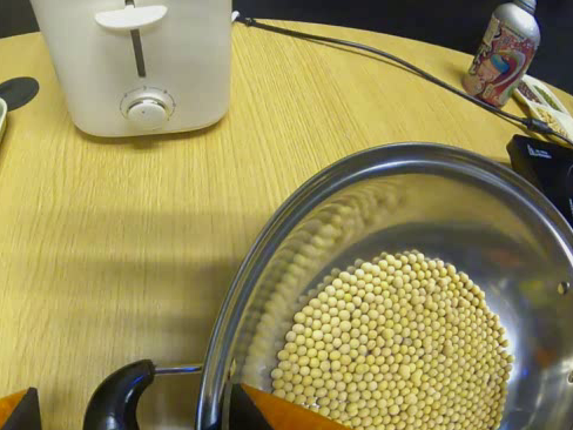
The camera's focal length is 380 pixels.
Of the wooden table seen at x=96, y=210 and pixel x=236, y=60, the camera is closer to the wooden table seen at x=96, y=210.
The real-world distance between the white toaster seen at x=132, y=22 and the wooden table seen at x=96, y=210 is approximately fourteen centimetres.
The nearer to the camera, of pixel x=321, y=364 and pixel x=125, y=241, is pixel x=321, y=364.
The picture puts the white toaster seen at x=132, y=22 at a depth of seventeen centimetres.
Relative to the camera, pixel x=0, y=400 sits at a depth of nine centimetres.
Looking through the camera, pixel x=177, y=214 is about twenty-three centimetres away.
